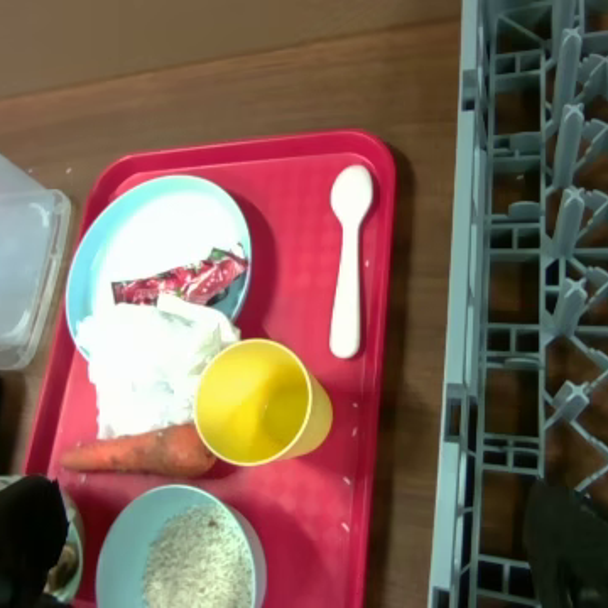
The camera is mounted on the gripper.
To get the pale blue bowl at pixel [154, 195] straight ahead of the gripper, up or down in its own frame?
In the end effector's frame, pointing straight at the pale blue bowl at pixel [154, 195] requires the gripper to move down.
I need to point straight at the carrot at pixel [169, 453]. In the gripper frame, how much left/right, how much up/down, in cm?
The in-plane displacement from the gripper axis to the carrot at pixel [169, 453] amounts to 8.7 cm to the left and 18.8 cm down.
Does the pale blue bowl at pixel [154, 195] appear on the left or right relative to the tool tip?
Left for the pale blue bowl at pixel [154, 195].
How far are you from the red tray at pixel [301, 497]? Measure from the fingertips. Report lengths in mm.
The gap is 305 mm.
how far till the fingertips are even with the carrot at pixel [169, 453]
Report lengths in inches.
9.3 in in the pointing direction.
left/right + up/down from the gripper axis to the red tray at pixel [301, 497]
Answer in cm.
To center the red tray at pixel [301, 497] on the tool axis, the gripper moves 0.6 cm to the right and 21.2 cm down.
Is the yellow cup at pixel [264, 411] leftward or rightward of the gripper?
From what I can see, left.
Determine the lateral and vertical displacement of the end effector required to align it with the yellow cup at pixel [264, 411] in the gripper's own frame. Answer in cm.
To center the yellow cup at pixel [264, 411] on the tool axis, the gripper moves 2.0 cm to the left and 16.4 cm down.
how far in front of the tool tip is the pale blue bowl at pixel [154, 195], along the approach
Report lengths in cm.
42.8 cm from the fingertips.
